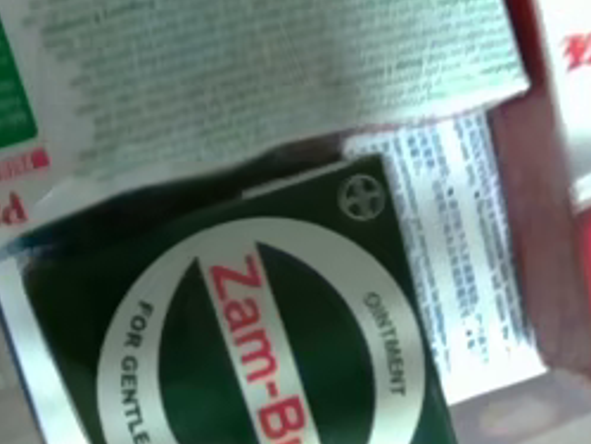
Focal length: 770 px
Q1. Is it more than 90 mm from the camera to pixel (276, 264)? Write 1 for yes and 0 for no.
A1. 1

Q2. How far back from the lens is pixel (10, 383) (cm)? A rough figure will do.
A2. approx. 17 cm

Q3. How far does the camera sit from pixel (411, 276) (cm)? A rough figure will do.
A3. approx. 14 cm

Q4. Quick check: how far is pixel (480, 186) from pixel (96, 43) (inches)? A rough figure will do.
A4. approx. 3 in

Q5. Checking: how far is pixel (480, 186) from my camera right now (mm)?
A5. approx. 152 mm

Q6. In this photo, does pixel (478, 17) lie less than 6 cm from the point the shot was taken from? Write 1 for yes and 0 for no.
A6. 0

